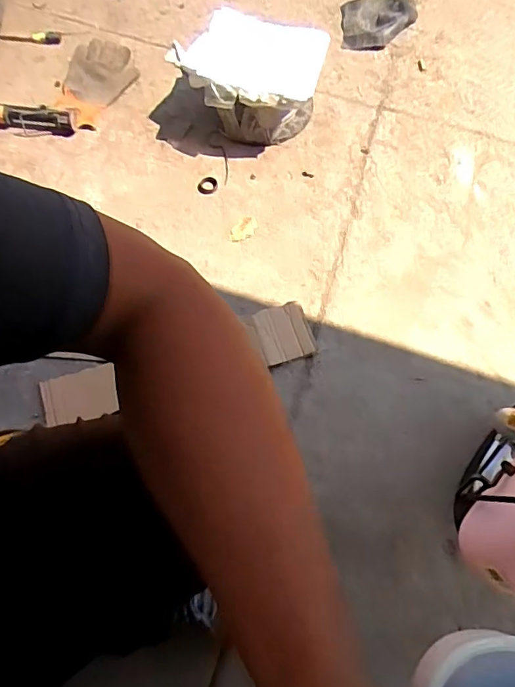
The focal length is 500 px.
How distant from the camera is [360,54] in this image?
4.075 ft

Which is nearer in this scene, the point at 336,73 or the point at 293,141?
the point at 293,141

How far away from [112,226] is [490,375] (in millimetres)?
745

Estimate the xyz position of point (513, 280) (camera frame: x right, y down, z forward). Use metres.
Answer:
(0.475, -0.116, 0.926)

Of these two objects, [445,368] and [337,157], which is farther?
[337,157]

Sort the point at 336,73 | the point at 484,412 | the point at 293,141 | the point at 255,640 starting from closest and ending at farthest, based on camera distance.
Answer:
the point at 255,640
the point at 484,412
the point at 293,141
the point at 336,73

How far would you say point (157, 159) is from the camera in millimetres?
1001

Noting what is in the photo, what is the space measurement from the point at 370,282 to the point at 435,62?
0.71m

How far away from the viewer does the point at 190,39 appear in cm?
106.5

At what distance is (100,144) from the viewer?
0.98 m

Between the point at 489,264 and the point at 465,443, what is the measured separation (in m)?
0.35

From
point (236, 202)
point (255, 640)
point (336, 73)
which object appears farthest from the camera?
point (336, 73)

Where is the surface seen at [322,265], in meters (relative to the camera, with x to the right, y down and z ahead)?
(0.119, -0.144, 0.915)

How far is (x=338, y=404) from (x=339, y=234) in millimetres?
332

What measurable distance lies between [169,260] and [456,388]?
0.67 metres

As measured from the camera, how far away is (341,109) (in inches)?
44.37

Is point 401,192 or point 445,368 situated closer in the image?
point 445,368

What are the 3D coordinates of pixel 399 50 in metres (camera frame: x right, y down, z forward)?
(0.368, -0.761, 1.296)

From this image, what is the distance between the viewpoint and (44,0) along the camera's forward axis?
1.08m

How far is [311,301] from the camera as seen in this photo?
88.0cm

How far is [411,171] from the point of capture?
1.03 m

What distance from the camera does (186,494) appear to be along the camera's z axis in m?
0.26

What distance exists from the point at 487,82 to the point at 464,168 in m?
0.32
